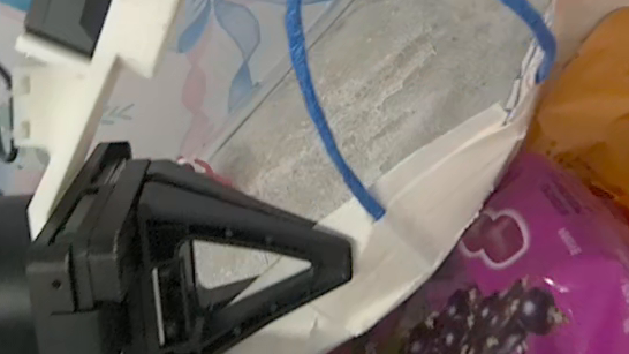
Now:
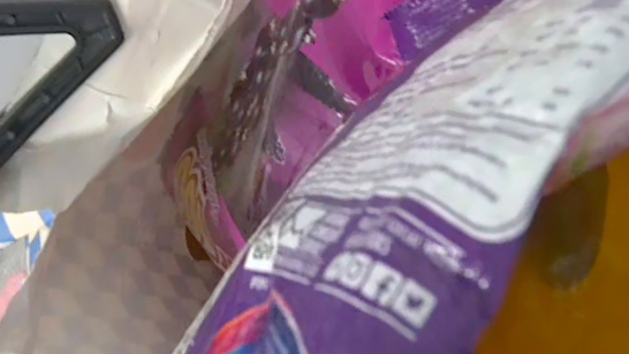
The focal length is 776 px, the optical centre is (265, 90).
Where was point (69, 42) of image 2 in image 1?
[306, 265]
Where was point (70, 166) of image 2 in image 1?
out of view
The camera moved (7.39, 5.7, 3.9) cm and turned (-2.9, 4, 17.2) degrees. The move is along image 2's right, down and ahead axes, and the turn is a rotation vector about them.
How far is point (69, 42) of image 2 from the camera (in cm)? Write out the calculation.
Match in image 1: (306, 265)
Lens distortion: small, but non-square pixels can throw off triangulation
Depth by eye ~ 25.6 cm
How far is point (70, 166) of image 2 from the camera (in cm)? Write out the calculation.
Match in image 1: out of view, so can't triangulate
Depth by eye ~ 25.6 cm
